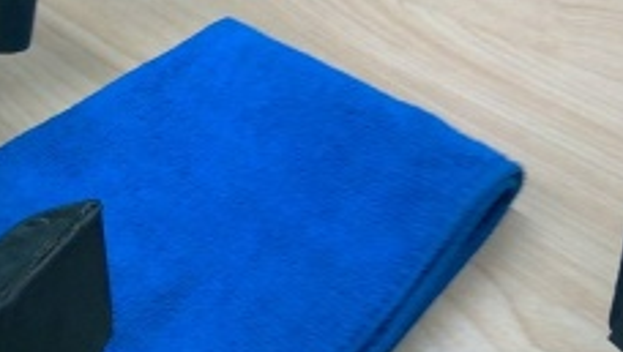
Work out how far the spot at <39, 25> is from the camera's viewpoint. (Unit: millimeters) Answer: About 317 mm.
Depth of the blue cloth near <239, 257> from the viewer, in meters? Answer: The camera is 0.179 m from the blue cloth near <239, 257>.
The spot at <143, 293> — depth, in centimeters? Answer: 17.4 cm, roughly.
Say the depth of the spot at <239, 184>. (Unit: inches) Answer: About 7.7 in from the camera.
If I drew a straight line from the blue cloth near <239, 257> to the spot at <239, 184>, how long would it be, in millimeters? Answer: Just about 28 mm.
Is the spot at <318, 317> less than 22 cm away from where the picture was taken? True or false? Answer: true
